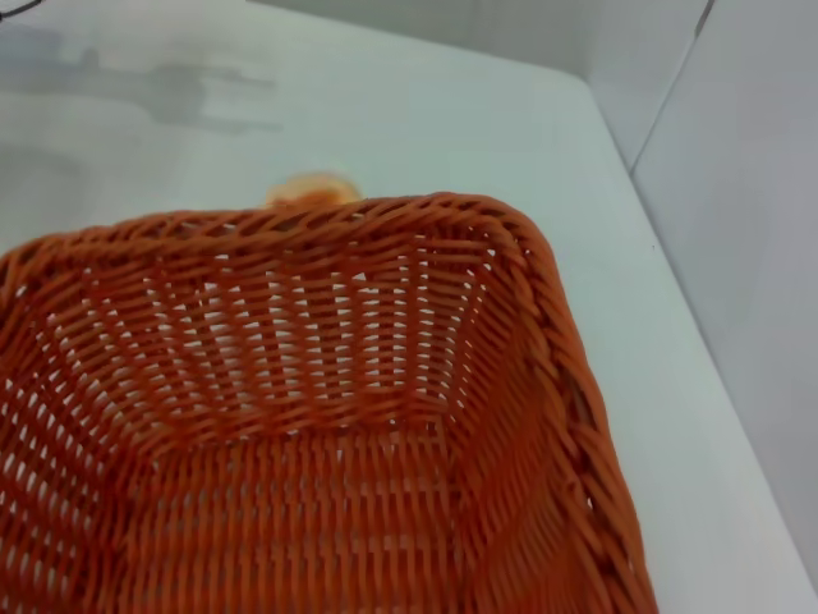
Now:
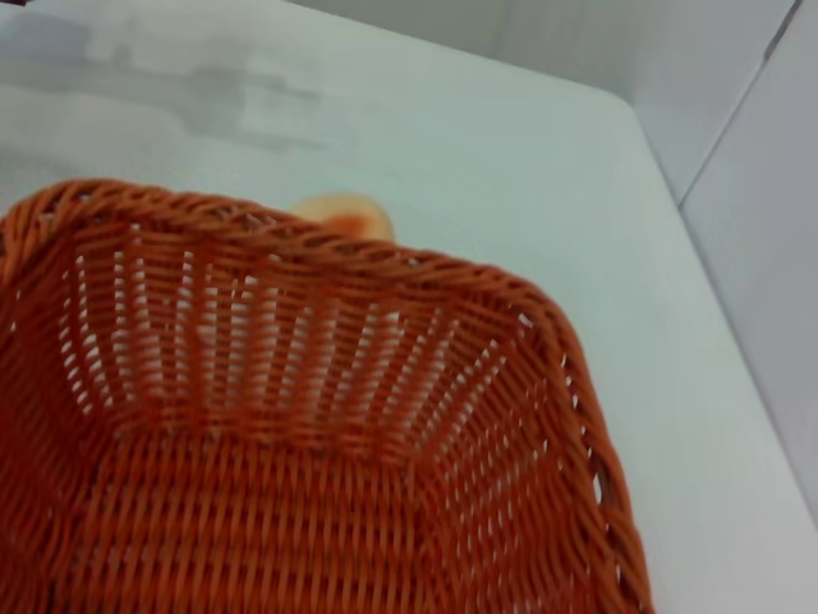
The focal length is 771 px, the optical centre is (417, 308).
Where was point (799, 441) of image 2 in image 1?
[732, 368]
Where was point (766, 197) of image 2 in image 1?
[701, 157]
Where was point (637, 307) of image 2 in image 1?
[590, 262]
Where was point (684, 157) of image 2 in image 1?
[635, 127]
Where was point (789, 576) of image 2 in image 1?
[720, 479]
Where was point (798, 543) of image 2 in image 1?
[729, 453]
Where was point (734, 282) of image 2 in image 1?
[678, 235]
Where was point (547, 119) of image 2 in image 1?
[510, 98]
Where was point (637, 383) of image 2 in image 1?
[589, 326]
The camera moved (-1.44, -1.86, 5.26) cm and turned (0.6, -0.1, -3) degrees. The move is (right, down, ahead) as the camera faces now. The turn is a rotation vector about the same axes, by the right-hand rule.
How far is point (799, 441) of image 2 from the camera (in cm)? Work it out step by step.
Match in image 1: (732, 368)
Lens distortion: small
With the camera's turn undone = (732, 368) rotated by (-0.6, 0.1, 3) degrees = (730, 393)
Shift in x = 730 - 799 = -69 px
Pixels from centre = 730 - 417 = 313 px
Depth = (focal length × move right - pixels from centre × move ahead) / shift = (771 × (-1.44) - 313 × 5.26) / (-69) = (-1110.24 - 1646.38) / (-69) = -2756.62 / (-69) = 40.0 cm
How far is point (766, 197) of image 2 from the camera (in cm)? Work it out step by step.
Match in image 1: (701, 157)
Lens distortion: small
With the camera's turn undone = (701, 157) rotated by (-0.6, 0.1, 3) degrees = (709, 180)
Shift in x = 709 - 766 = -57 px
Pixels from centre = 709 - 417 = 292 px
Depth = (focal length × move right - pixels from centre × move ahead) / shift = (771 × (-1.44) - 292 × 5.26) / (-57) = (-1110.24 - 1535.92) / (-57) = -2646.16 / (-57) = 46.4 cm
